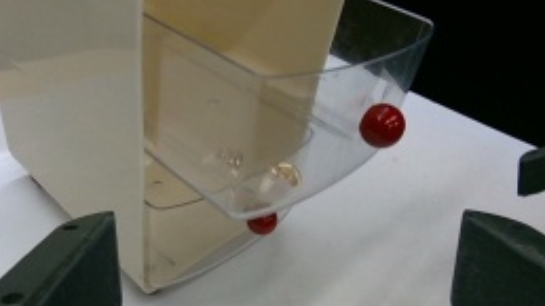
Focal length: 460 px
width of the red knob at (383, 125)? -> 0.7 inches
